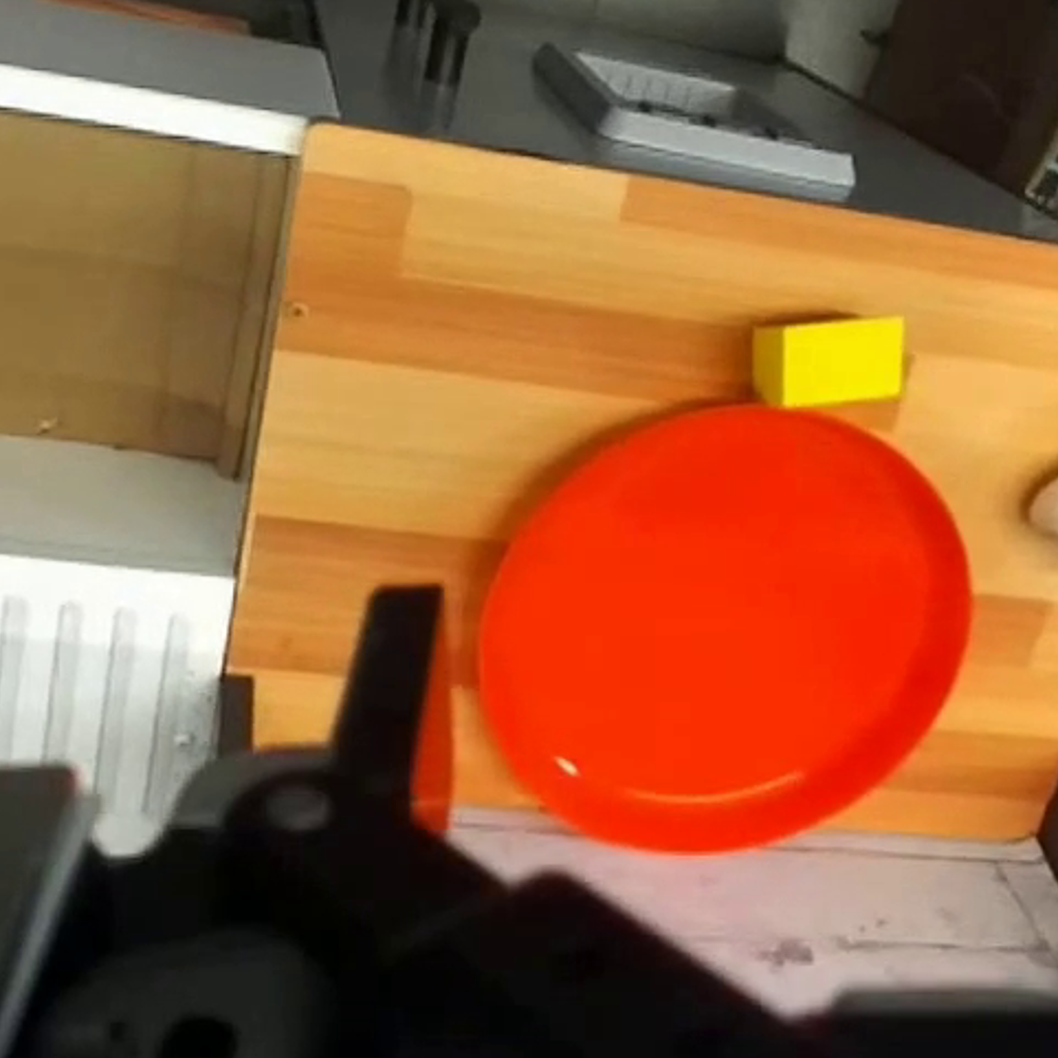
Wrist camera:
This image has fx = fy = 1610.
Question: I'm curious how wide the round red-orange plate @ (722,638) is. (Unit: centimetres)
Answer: 18.4 centimetres

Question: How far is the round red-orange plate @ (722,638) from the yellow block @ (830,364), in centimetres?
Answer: 11.8 centimetres

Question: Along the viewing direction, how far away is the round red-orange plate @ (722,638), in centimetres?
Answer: 60.1 centimetres

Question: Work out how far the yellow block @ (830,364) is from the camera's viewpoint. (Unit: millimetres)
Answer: 547 millimetres

